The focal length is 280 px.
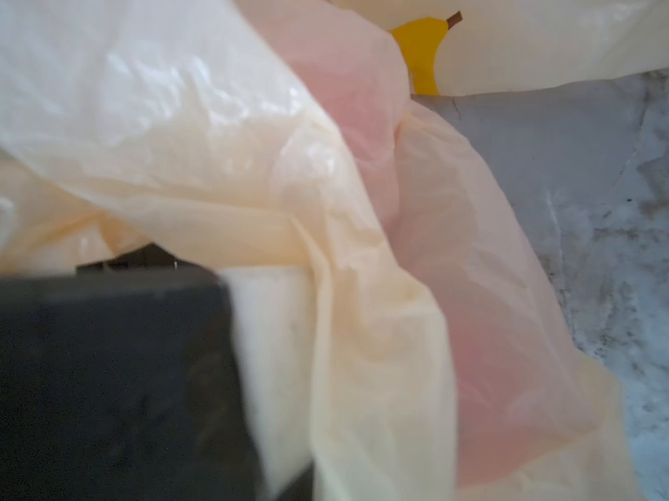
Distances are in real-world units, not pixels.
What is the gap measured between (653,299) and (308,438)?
0.199 m

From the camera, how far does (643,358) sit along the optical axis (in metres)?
0.149

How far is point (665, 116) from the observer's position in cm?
14.1

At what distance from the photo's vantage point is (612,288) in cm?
15.1

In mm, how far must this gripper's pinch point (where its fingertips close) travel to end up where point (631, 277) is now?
170

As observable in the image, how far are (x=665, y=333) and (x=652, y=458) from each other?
64 millimetres

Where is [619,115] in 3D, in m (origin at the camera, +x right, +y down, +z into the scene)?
(0.151, -0.067, 0.146)

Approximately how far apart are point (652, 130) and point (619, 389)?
0.420 feet

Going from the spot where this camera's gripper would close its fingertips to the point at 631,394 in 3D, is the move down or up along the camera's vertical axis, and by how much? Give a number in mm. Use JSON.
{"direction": "down", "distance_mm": 23}

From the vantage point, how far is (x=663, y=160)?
5.61 inches

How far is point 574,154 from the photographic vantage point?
0.498 feet

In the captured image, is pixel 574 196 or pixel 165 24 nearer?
pixel 165 24

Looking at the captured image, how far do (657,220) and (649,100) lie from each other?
5.8 cm

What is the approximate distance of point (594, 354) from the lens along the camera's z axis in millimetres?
154

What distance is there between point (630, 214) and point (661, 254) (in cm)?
2.4

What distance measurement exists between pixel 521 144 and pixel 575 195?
0.039m

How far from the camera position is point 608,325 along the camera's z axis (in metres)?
0.152

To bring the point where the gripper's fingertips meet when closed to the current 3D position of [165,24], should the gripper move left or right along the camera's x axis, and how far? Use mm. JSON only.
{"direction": "left", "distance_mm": 30}

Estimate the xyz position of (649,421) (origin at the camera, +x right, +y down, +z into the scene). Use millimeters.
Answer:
(171, 86, 149)

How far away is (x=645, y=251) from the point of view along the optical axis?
14.6 centimetres

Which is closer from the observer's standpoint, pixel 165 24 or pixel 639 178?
pixel 165 24

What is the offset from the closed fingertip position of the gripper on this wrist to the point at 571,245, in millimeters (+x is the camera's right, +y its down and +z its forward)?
(130, -53, 59)

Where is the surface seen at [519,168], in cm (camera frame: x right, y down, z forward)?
(10.6, -4.4, 15.9)

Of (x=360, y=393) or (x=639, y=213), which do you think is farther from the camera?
(x=639, y=213)

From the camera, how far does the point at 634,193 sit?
0.146m
